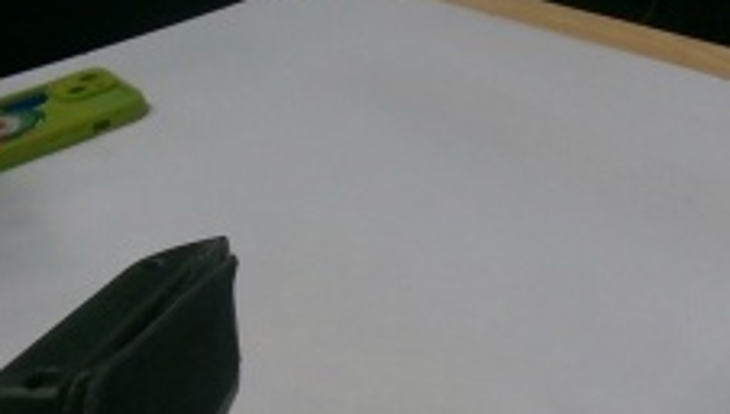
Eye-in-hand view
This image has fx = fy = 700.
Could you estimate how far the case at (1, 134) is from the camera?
Maybe 44.1 cm.
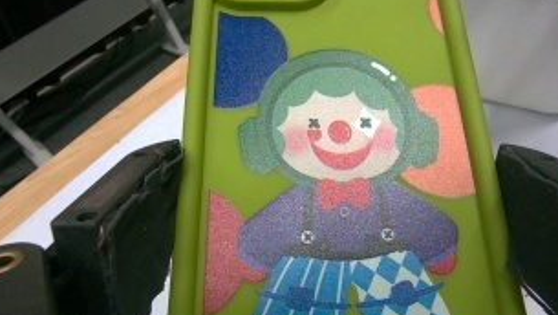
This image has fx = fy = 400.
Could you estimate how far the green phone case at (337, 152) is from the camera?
Maybe 8.9 cm.
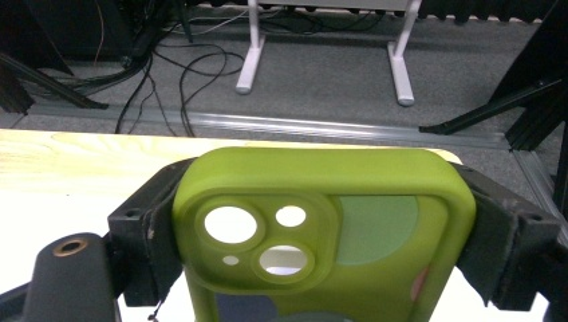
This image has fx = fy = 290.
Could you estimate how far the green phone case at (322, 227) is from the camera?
Maybe 7.2 cm.
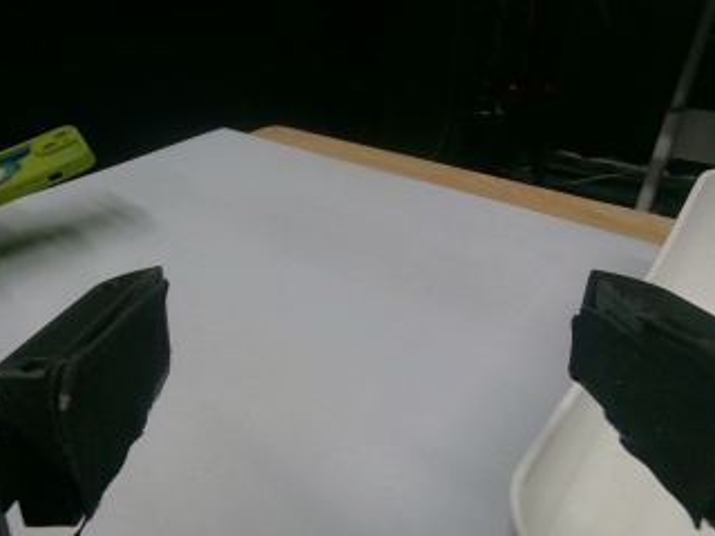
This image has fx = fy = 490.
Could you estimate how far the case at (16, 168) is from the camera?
Maybe 37.8 cm.
